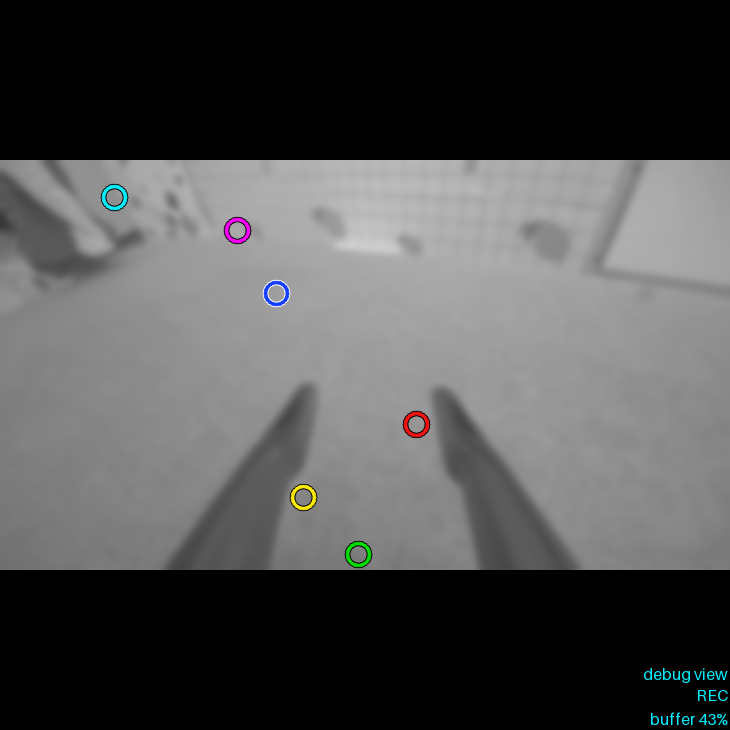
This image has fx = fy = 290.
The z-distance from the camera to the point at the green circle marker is 0.109 metres.
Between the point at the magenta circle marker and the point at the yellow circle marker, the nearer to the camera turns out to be the point at the yellow circle marker.
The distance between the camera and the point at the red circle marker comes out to 0.146 metres.
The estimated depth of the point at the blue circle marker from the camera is 0.262 metres.
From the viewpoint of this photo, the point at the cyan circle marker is 1.534 metres away.
